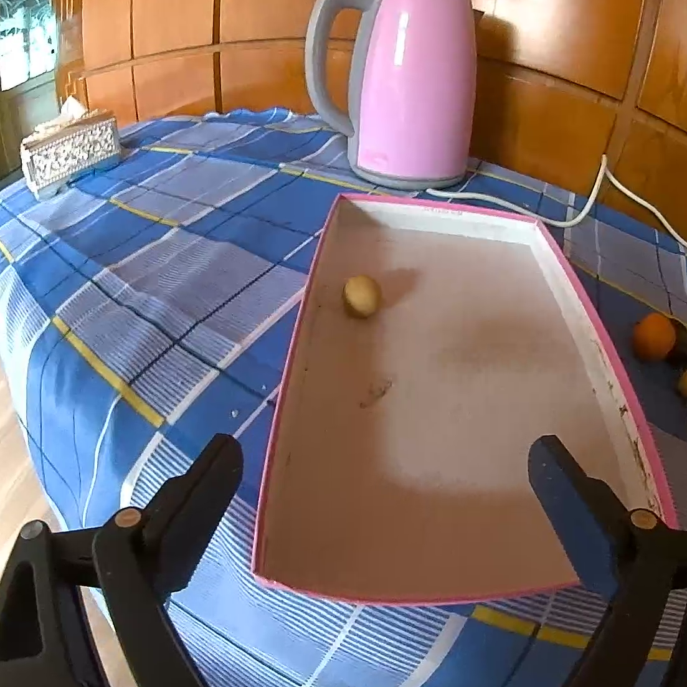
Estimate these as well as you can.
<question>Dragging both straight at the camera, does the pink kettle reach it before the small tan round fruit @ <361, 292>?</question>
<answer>No</answer>
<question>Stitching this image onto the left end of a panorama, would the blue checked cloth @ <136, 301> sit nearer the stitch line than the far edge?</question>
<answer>No</answer>
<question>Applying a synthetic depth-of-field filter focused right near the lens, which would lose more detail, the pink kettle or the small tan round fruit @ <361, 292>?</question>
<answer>The pink kettle</answer>
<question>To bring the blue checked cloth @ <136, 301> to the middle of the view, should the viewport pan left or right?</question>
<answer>Left</answer>
